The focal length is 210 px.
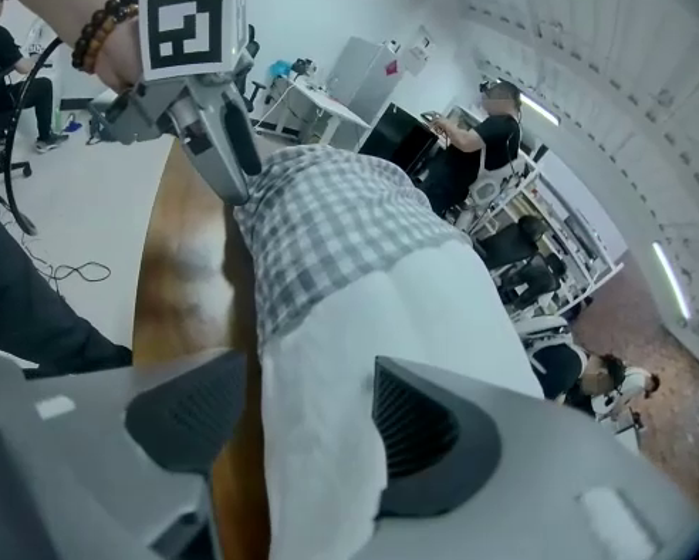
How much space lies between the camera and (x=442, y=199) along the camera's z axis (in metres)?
1.249

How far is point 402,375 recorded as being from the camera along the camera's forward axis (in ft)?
0.257

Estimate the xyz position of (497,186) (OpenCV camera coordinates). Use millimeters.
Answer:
(901, -513, 1119)

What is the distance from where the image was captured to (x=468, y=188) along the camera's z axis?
119.2 centimetres

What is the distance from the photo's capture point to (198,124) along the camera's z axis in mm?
105

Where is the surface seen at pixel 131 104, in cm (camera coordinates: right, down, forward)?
(-15.5, -12.2, 7.7)

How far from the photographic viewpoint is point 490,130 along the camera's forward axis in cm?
92.3

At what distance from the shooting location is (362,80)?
4.966 ft

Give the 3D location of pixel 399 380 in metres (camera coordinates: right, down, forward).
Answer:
(0.019, 0.037, 0.079)

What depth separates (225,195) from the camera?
153 mm

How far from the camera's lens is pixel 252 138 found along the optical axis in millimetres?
188

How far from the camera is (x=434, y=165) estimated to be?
47.29 inches
